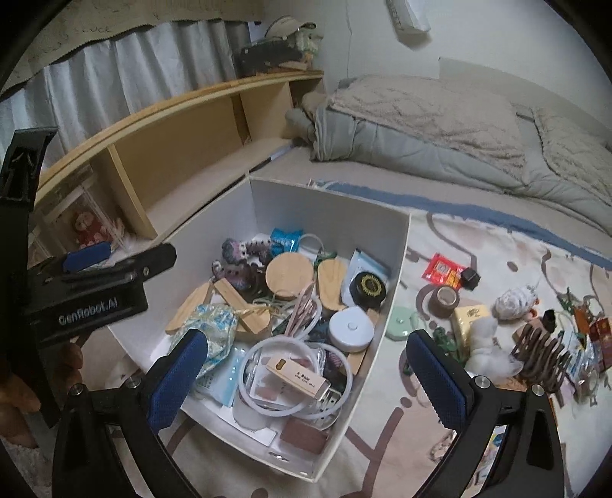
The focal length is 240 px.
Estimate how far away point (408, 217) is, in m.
0.279
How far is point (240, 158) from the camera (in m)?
0.769
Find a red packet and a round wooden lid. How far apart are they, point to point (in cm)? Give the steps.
Red packet: pixel (443, 272), depth ≈ 33.2 cm
Round wooden lid: pixel (290, 272), depth ≈ 31.9 cm
Difference in the image plane ≈ 23.8 cm
Depth difference = 33.2 - 31.9 = 1.3 cm
Distance = sqrt(difference in the image plane^2 + depth difference^2) = sqrt(23.8^2 + 1.3^2) = 23.8 cm
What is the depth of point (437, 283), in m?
0.322
